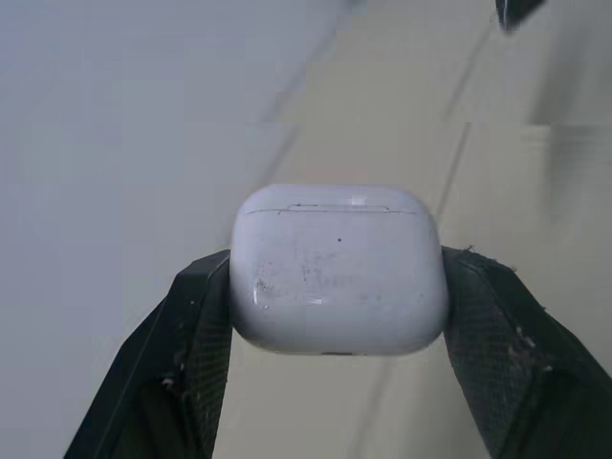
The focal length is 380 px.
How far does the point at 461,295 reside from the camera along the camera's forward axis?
0.079 metres

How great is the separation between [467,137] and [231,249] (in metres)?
0.257

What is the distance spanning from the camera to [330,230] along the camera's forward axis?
8.5cm

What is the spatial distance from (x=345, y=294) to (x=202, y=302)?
0.029m

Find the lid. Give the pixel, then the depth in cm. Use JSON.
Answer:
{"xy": [336, 197], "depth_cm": 9.2}

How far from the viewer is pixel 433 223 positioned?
93 mm

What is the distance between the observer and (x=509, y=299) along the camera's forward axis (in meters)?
0.066

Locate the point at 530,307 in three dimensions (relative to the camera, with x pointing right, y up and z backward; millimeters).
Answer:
(39, -14, -65)

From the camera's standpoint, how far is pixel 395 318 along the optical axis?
0.254ft

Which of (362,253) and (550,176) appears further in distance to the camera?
(550,176)

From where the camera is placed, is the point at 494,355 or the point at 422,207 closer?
the point at 494,355

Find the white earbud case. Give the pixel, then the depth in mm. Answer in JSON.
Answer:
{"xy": [338, 268], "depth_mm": 80}

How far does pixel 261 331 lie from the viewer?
7.8cm

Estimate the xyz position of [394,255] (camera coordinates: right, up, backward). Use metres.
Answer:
(0.019, -0.006, -0.083)

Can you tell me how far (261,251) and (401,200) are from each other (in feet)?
0.122

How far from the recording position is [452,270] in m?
0.083

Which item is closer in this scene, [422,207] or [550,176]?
[422,207]

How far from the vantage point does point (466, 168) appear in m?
0.268

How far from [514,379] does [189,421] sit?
53mm
